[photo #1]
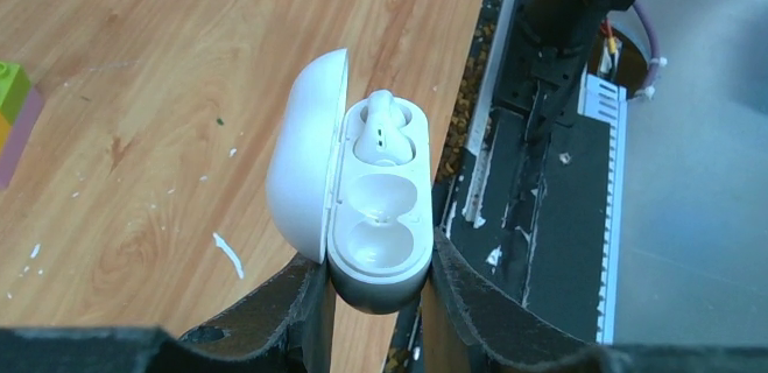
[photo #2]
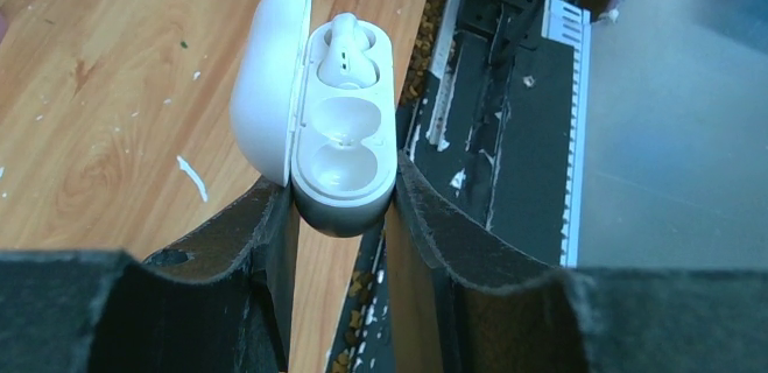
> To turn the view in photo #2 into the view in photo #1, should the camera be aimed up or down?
up
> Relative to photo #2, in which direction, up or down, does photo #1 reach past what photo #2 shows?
up
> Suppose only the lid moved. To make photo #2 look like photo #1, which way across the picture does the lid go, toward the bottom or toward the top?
toward the bottom
